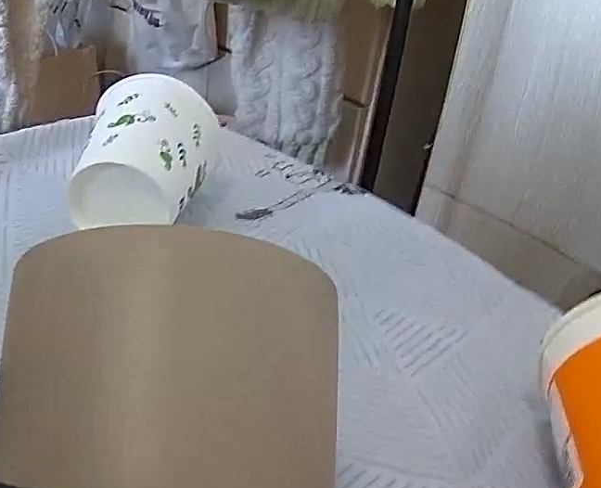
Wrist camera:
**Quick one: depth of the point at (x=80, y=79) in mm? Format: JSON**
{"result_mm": 1387}

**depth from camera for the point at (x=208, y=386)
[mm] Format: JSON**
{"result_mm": 111}

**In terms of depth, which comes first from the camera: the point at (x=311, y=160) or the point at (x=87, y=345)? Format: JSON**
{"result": "point at (x=87, y=345)"}

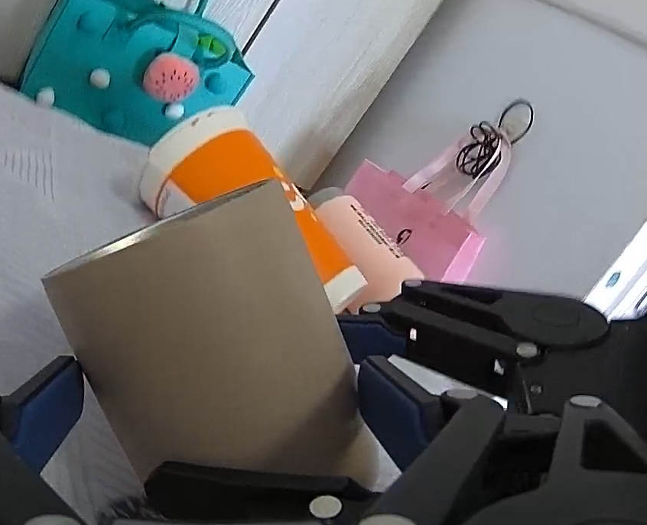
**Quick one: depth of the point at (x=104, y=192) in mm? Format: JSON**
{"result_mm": 329}

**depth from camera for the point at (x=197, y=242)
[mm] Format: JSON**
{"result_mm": 121}

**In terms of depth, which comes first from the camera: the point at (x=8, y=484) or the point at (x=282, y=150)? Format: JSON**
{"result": "point at (x=8, y=484)"}

